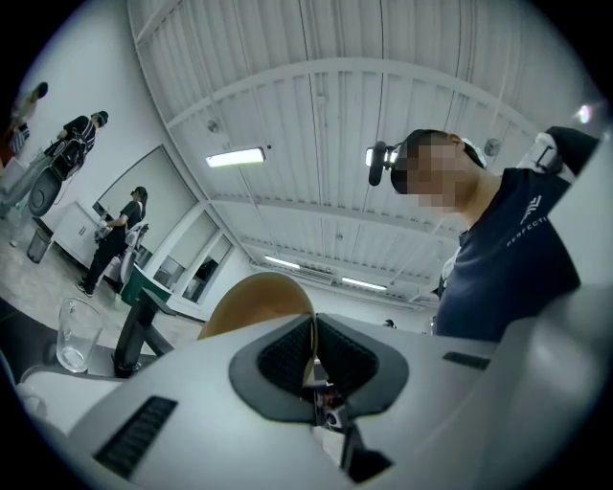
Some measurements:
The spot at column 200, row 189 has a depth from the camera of 294.7cm.
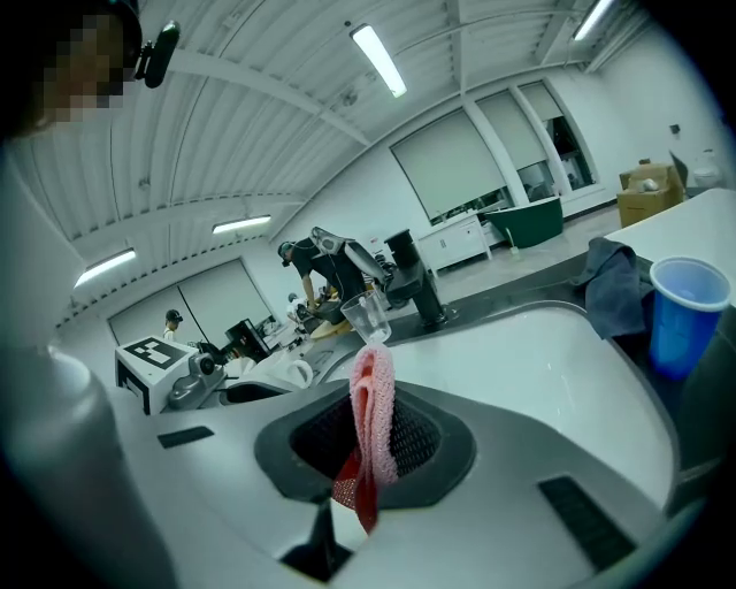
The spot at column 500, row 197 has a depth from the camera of 247.5cm.
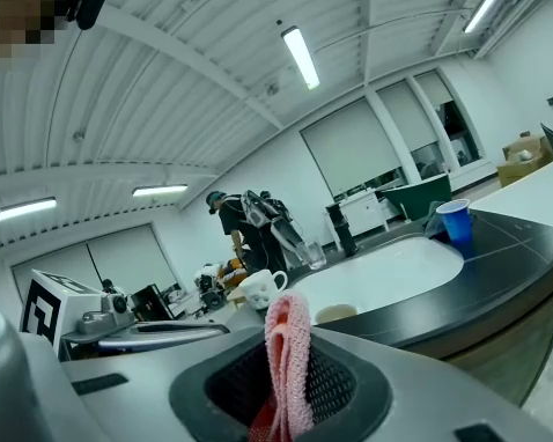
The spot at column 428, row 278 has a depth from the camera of 24.7cm.
